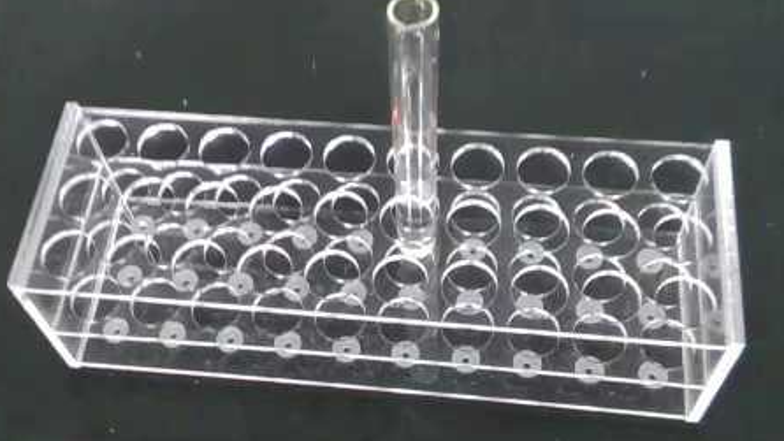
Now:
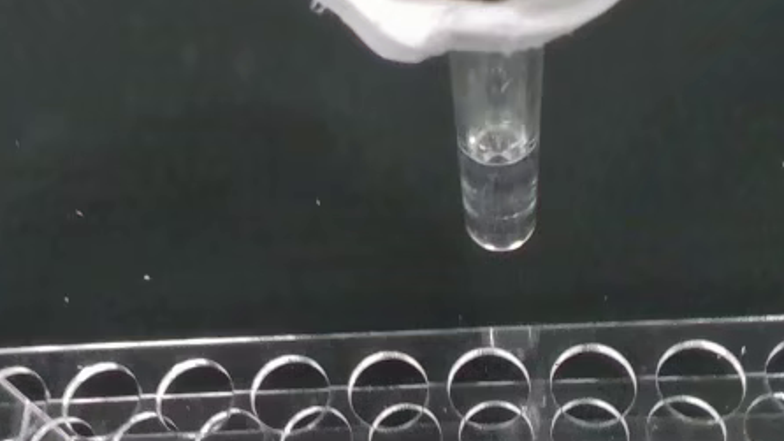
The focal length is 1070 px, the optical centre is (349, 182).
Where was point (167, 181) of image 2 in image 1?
[204, 36]
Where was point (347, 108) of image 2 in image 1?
[341, 0]
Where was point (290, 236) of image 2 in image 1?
[290, 83]
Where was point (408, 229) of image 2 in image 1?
[374, 87]
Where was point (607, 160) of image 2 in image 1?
[521, 57]
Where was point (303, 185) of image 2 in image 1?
[303, 49]
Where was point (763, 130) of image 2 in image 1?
[632, 49]
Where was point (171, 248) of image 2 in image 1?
[203, 82]
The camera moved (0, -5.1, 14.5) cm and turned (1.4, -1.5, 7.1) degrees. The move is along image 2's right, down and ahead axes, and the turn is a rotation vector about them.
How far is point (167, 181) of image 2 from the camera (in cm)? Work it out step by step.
Match in image 1: (204, 36)
Lens distortion: small
Corrected for the turn = (204, 36) rotated by (-1.4, 1.5, -7.1) degrees = (218, 80)
Disparity in y = 80 - 181 = -101 px
Pixels from centre = 80 - 182 = -102 px
Depth = (focal length * move down - pixels from centre * move ahead) / disparity = (1070 * (-5.1) - (-102) * 14.5) / (-101) = (-5457 - (-1479)) / (-101) = -3978 / (-101) = 39.4 cm
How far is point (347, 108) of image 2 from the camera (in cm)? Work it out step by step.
Match in image 1: (341, 0)
Lens distortion: small
Corrected for the turn = (341, 0) rotated by (-1.4, 1.5, -7.1) degrees = (348, 27)
Disparity in y = 27 - 108 = -81 px
Pixels from centre = 27 - 182 = -155 px
Depth = (focal length * move down - pixels from centre * move ahead) / disparity = (1070 * (-5.1) - (-155) * 14.5) / (-81) = (-5457 - (-2247.5)) / (-81) = -3209.5 / (-81) = 39.6 cm
